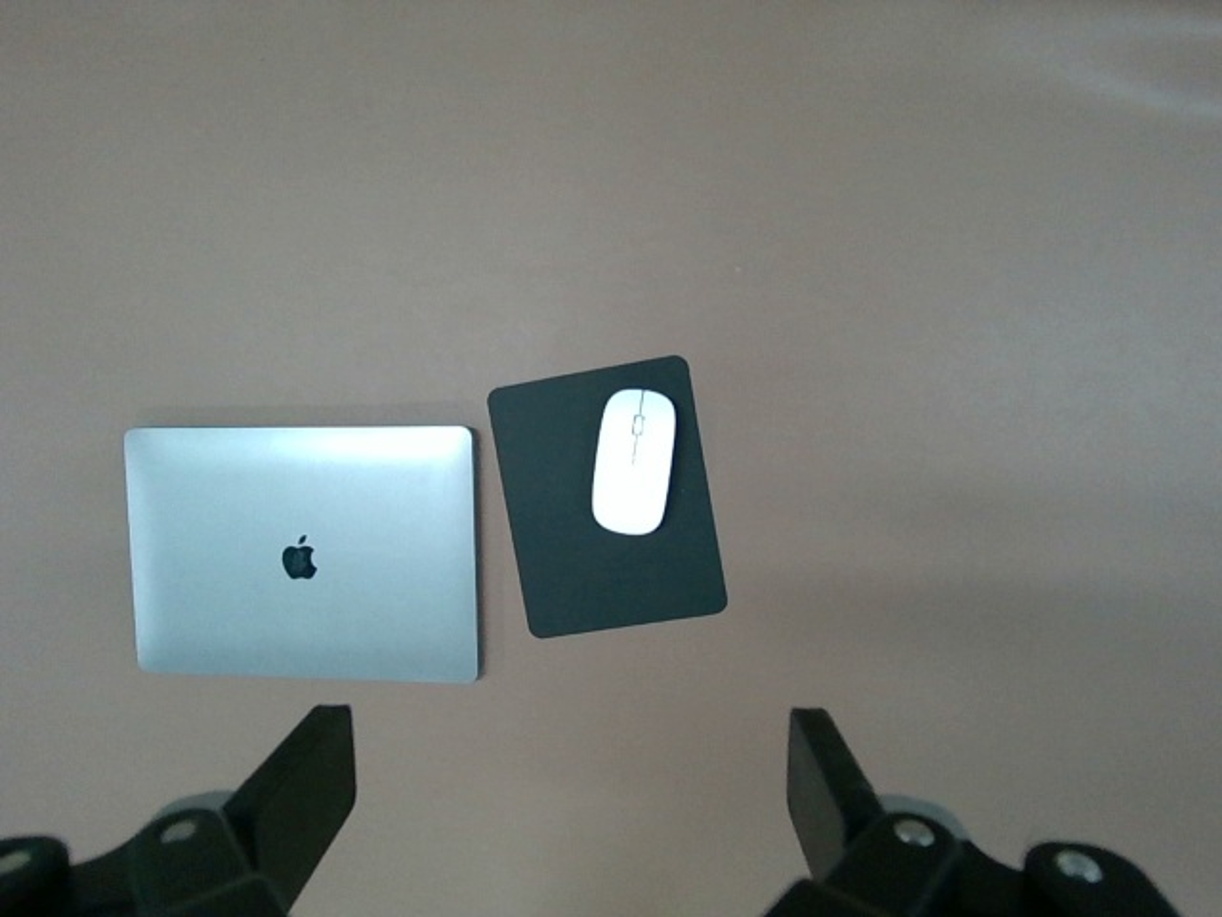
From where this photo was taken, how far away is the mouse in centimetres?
57.5 cm

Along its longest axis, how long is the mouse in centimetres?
11.2 cm

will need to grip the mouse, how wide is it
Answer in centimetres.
5.8 cm

